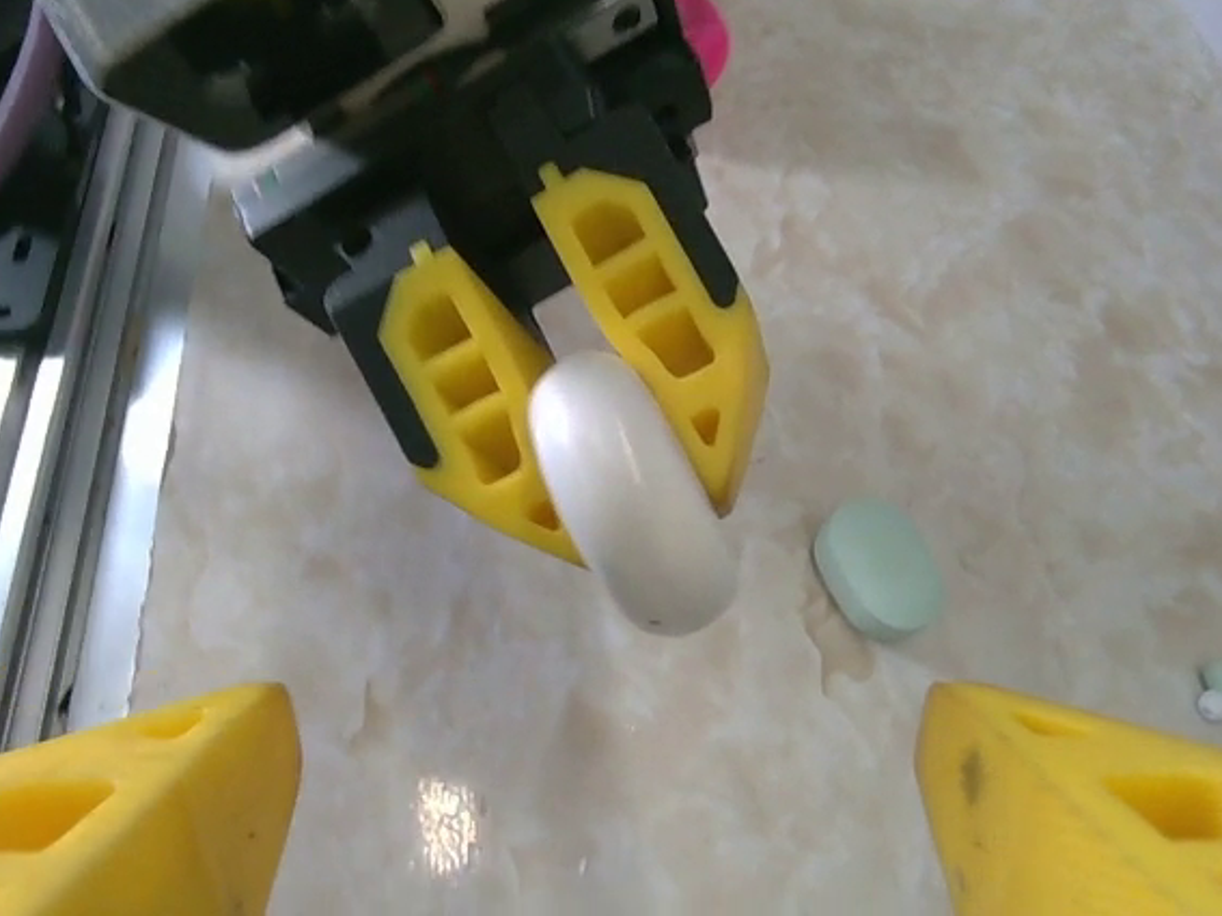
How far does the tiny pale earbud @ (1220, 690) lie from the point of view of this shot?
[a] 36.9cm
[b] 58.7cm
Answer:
a
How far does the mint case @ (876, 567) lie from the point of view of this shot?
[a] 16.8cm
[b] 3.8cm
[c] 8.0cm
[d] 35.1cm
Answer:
d
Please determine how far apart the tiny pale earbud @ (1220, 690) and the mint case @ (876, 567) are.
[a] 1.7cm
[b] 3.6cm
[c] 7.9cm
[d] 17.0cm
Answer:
d
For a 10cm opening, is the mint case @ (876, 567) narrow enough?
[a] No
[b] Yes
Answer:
b
